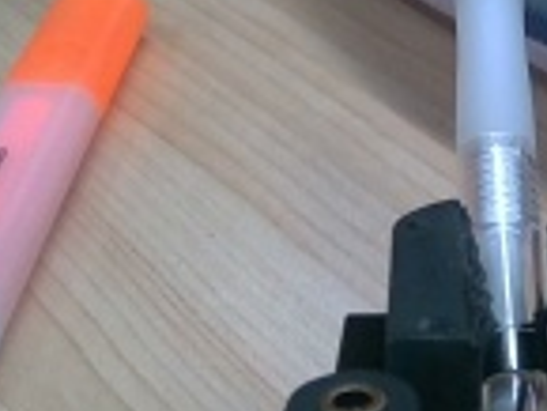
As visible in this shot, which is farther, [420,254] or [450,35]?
[450,35]

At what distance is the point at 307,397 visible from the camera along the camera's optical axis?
0.235 ft

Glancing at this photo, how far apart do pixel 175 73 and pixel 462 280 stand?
0.530 feet

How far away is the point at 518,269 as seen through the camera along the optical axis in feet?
0.299

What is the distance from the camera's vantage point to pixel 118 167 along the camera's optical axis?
0.213 meters

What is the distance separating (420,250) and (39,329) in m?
0.117

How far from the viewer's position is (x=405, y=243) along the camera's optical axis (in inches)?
3.63

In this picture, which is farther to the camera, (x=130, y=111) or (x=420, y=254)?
(x=130, y=111)

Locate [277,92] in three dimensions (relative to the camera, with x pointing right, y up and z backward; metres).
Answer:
(0.002, 0.030, -0.220)

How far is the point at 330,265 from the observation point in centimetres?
18.1

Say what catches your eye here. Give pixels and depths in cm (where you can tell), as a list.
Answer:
- orange-capped highlighter (1,213): 18.9 cm
- clear pen (499,81)

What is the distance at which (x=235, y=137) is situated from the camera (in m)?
0.213

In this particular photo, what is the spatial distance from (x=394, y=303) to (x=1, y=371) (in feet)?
0.404

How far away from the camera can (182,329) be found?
0.179 meters

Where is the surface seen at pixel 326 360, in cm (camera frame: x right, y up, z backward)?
(1.1, -3.1, -16.7)

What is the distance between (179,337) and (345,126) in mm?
68

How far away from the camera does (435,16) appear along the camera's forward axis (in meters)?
0.229

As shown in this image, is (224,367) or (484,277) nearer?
(484,277)
